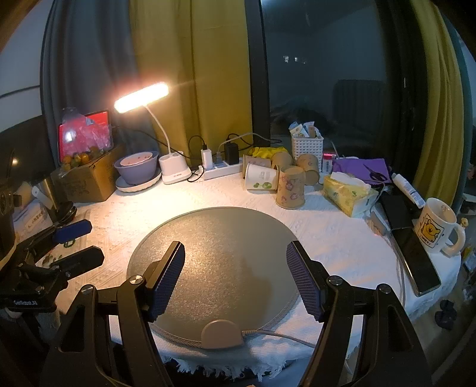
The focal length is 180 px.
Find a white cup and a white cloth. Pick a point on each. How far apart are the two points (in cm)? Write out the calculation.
White cup: at (258, 178), depth ≈ 46.6 cm
White cloth: at (336, 239), depth ≈ 30.6 cm
Offset in the image plane ≈ 18.6 cm
Depth offset = 46.6 − 30.6 = 16.0 cm
Distance = √(offset in the image plane² + depth offset²) = √(18.6² + 16.0²) = 24.5 cm
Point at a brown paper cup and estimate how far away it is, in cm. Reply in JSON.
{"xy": [308, 161], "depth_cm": 49.3}
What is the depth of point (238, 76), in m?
0.488
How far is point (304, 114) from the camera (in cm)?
65.7
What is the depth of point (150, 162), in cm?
54.4
